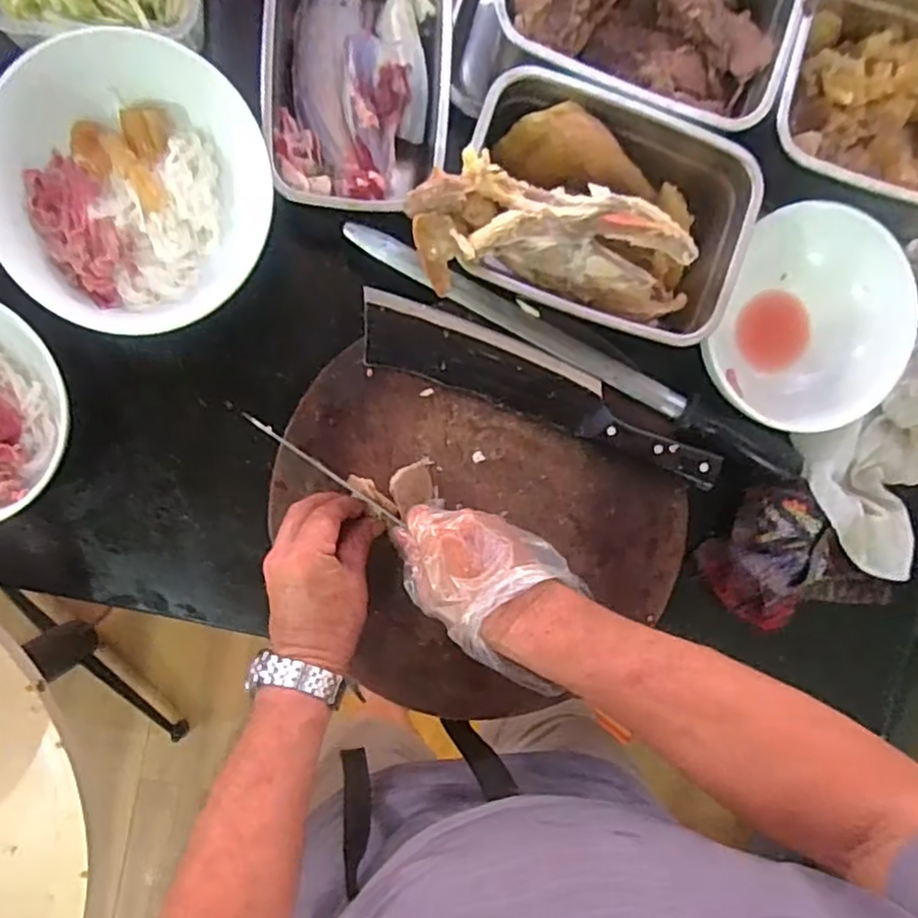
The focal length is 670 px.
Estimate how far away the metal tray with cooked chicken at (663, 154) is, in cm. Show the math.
Edge pixels: (471, 140), (749, 242)
True span ≈ 21.9 cm
Span in the image = sqrt((749 - 471)^2 + (242 - 140)^2) = 296 px
Depth = focal length * true span / span in the image = 670 * 21.9 / 296 = 49.6 cm
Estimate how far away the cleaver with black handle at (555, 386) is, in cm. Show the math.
Edge pixels: (363, 325), (721, 461)
True span ≈ 30.3 cm
Span in the image = sqrt((721 - 363)^2 + (461 - 325)^2) = 383 px
Depth = focal length * true span / span in the image = 670 * 30.3 / 383 = 53.0 cm
